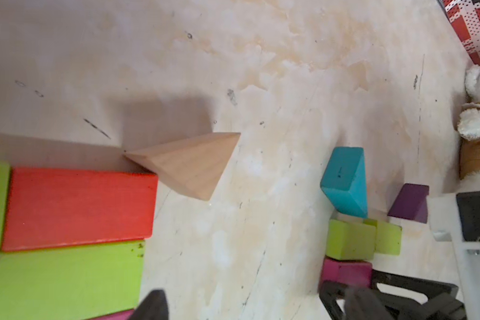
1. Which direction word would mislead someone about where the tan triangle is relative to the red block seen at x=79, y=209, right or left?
left
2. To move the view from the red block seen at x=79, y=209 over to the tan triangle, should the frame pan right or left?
right
